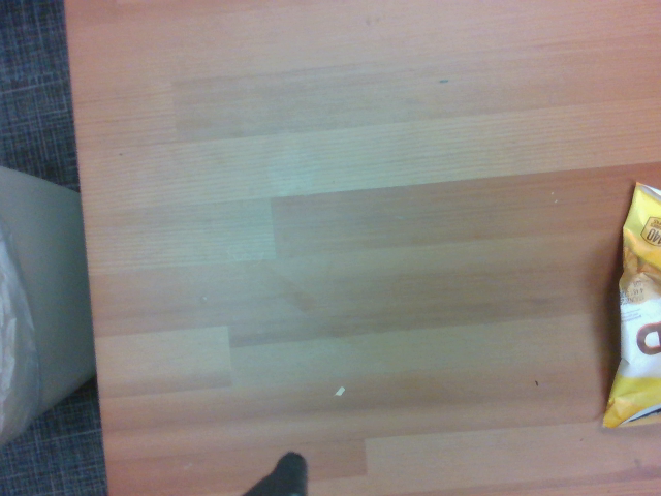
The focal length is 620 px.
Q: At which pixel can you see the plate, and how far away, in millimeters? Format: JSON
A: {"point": null, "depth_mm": null}
Q: At which pixel can you see a chip bag, and how far away, in millimeters? Format: JSON
A: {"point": [636, 309], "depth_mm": 405}
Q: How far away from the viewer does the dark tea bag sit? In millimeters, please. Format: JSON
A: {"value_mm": null}
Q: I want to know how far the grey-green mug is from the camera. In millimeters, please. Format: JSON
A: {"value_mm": null}
